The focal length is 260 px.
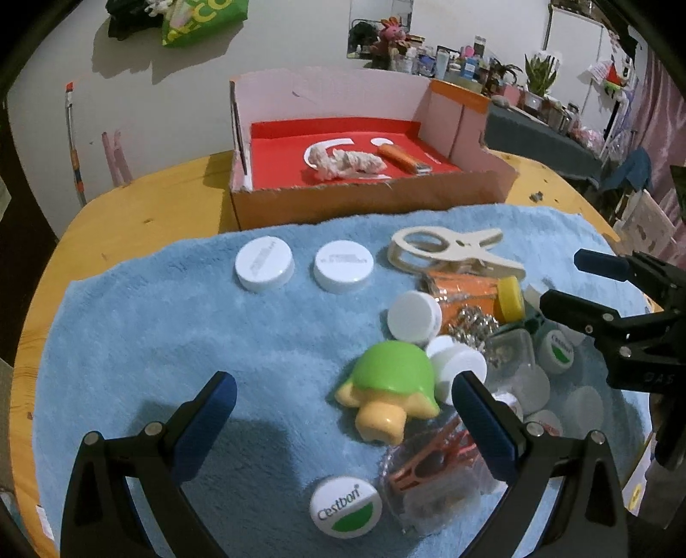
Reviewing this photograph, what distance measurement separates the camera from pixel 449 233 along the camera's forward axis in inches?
7.18

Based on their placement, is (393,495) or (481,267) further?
(481,267)

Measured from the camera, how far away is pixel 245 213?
174 mm

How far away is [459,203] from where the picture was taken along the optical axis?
0.221 m

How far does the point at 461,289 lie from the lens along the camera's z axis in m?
0.155

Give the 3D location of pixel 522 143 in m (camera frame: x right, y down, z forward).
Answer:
(0.598, -0.515, 0.611)

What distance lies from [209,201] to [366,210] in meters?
0.163

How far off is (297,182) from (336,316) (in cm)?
15.2

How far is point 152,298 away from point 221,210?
11.1 cm

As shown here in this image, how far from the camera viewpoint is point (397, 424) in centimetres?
9.8

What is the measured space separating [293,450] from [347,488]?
0.111 feet

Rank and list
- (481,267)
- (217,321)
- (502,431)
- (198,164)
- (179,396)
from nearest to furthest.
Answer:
(502,431) → (179,396) → (217,321) → (481,267) → (198,164)

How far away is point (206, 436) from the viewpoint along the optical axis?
0.244 feet

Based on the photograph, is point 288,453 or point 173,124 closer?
point 288,453

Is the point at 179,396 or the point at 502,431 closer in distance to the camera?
the point at 502,431

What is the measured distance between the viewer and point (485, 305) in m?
0.146

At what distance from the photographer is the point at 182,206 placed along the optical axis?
0.229 metres

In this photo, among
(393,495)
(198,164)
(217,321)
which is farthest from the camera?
(198,164)

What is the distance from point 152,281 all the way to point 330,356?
147mm

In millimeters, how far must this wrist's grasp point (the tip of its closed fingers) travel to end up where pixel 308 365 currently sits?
20

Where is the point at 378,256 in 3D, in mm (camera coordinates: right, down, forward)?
(25, -31, 189)

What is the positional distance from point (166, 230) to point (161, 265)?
64 millimetres

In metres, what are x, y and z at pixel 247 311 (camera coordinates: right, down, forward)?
(-0.059, 0.008, 0.155)

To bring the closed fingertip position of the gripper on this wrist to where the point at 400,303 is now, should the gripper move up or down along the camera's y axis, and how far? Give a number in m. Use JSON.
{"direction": "up", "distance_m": 0.032}

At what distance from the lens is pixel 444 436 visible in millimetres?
107

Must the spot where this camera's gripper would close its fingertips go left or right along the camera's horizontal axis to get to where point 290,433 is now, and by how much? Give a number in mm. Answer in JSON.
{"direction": "left", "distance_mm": 26}

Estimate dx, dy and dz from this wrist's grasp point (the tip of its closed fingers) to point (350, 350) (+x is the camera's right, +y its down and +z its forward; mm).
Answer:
(4, -6, 13)
